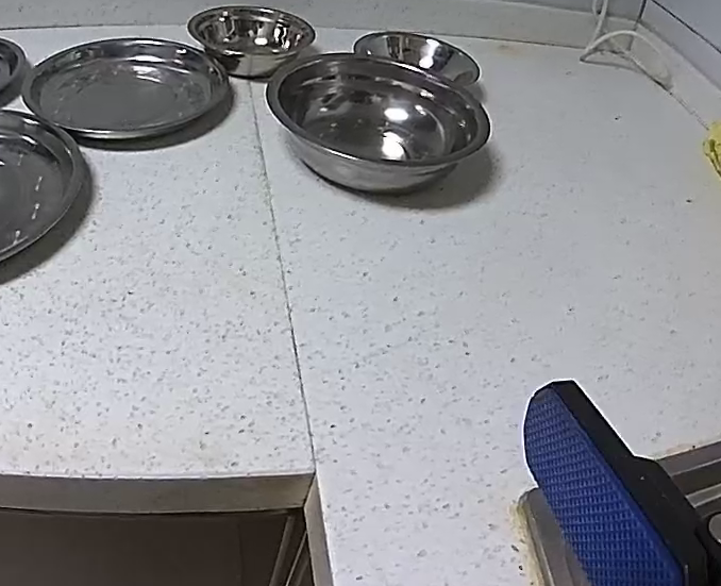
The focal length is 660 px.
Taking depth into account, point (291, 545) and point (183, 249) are 209 millimetres apart.
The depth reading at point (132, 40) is 594 millimetres.
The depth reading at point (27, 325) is 354 millimetres.
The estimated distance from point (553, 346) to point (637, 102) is 454 millimetres.
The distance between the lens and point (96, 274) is 394 millimetres.
